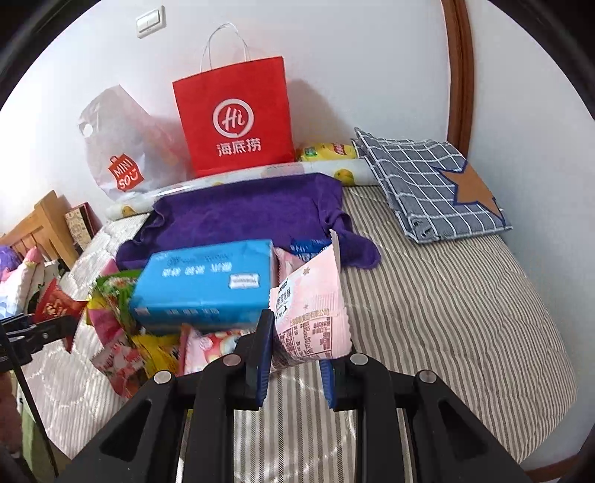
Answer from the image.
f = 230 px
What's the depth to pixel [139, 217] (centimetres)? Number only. 44.6
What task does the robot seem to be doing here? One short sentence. It seems to be picking up or moving a snack packet among the items on the striped surface.
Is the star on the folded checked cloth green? No, it's brownish-orange.
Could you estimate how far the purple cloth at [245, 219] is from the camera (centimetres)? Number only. 37.2
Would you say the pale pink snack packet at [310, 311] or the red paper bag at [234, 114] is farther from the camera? red paper bag
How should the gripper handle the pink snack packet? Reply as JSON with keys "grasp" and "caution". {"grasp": "pinch it gently near the bottom edge", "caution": "don't squeeze hard, the packet could burst or the contents get crushed"}
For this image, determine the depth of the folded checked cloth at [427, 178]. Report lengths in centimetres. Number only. 37.5
